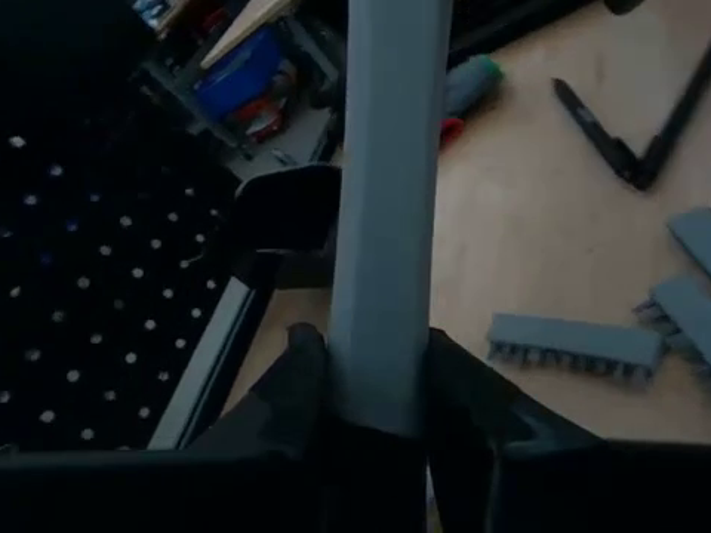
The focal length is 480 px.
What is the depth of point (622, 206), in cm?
27.7
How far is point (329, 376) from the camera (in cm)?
8.0
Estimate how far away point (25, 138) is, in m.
0.36
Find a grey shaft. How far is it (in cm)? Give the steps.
Position in the image: (397, 36)
Opposite edges: (341, 213), (433, 219)
Apparent size = √((433 - 341)² + (219 - 213)²) = 92 px
Real size ≈ 1.8 cm
Distance from the camera = focal length × real size / apparent size = 480 × 1.8 / 92 = 9.4 cm
